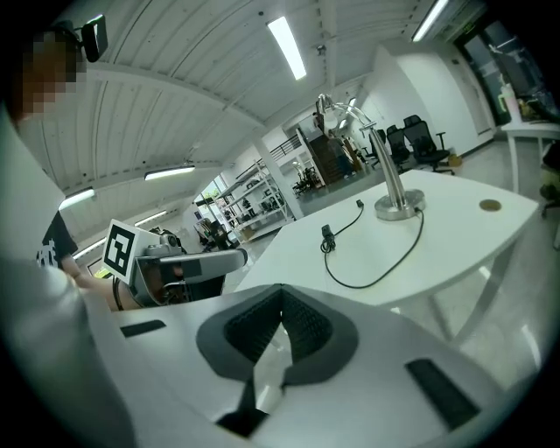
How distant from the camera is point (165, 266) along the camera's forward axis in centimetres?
12.2

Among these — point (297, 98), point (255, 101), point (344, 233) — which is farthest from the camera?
point (297, 98)

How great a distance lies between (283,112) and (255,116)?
76.1 cm

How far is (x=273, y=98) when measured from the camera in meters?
2.283

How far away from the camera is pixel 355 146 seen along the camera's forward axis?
14.852ft

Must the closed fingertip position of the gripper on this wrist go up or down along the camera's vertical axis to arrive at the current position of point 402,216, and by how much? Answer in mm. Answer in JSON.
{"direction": "up", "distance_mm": 65}

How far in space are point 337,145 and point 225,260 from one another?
5.351m

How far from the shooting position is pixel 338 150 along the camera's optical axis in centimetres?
425.0

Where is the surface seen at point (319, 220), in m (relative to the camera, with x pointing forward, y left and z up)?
(0.602, -0.178, 0.001)

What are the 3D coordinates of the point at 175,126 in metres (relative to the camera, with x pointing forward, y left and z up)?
(1.613, 1.817, 1.625)

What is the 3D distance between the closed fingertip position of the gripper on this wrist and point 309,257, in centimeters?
29.2

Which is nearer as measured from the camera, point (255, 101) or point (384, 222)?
point (384, 222)

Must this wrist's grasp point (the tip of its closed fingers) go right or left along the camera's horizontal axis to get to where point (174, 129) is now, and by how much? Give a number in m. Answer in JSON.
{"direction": "left", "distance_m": 1.854}

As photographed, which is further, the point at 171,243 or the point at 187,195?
the point at 187,195

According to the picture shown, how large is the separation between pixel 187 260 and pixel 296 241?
44.1 cm

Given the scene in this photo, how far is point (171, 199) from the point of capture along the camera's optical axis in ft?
12.654

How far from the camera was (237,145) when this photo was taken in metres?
3.557

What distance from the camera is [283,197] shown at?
3687 millimetres

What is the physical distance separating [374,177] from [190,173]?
5.247 m

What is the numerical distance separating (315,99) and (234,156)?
2791 mm

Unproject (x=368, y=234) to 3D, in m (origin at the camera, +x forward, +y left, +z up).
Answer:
(0.313, -0.231, -0.037)

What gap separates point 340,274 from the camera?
255 mm

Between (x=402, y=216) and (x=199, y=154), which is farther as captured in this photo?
(x=199, y=154)

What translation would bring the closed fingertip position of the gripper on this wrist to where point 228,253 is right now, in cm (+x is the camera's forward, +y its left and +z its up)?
(4.5, 5.6, 1.4)

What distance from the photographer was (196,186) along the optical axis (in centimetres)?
459.7

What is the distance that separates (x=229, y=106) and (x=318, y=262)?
2625 mm

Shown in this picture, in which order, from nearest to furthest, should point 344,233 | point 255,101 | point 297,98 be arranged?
point 344,233 → point 255,101 → point 297,98
